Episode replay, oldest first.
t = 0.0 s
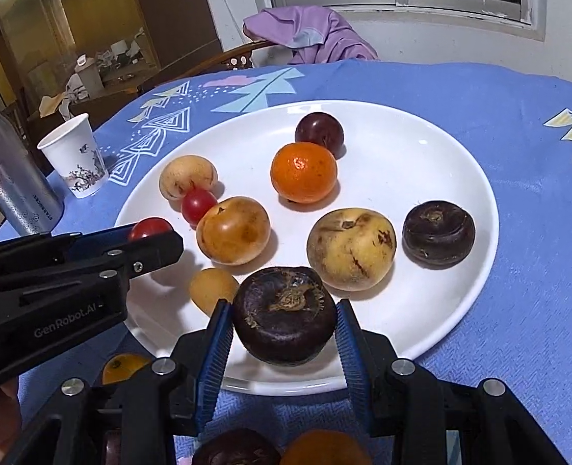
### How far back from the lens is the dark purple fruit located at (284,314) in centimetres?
11.1 cm

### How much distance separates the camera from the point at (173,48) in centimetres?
99.4 cm

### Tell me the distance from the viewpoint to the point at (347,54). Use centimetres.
75.0 cm

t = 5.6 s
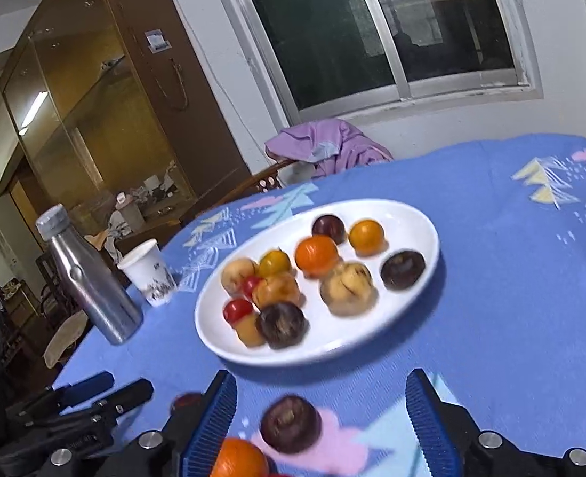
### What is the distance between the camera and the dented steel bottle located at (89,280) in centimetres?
38.7 cm

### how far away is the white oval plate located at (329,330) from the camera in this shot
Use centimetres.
26.9 cm

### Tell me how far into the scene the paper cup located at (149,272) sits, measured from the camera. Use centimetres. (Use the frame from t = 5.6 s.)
44.7 cm

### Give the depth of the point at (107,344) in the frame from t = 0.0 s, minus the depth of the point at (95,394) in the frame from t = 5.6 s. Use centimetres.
-6.0 cm

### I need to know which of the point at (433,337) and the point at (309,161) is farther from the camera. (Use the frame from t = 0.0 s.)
the point at (309,161)

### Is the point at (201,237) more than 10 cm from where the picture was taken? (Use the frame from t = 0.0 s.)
yes

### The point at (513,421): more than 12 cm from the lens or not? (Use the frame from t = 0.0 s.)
no

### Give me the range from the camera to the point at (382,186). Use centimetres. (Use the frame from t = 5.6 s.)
49.5 cm

